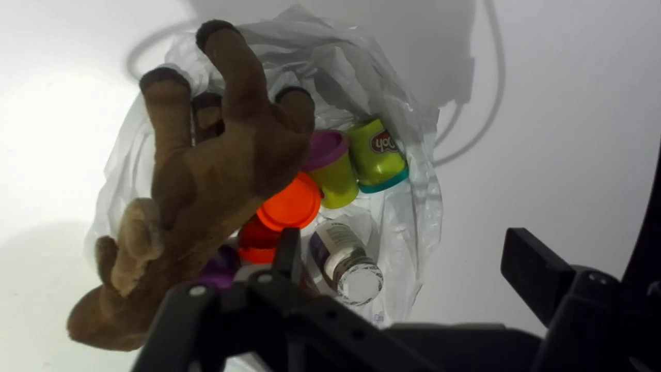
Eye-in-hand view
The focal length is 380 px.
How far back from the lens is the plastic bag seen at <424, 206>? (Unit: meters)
Around 0.321 m
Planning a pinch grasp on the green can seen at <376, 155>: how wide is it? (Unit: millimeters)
Around 41 mm
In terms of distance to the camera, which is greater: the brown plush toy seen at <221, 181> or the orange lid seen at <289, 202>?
The orange lid
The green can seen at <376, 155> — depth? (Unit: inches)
Around 12.3 in
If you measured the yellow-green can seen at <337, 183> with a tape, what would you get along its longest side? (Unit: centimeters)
Around 6.8 cm
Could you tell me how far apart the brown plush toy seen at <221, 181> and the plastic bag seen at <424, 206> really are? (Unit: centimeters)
Around 18.3 cm
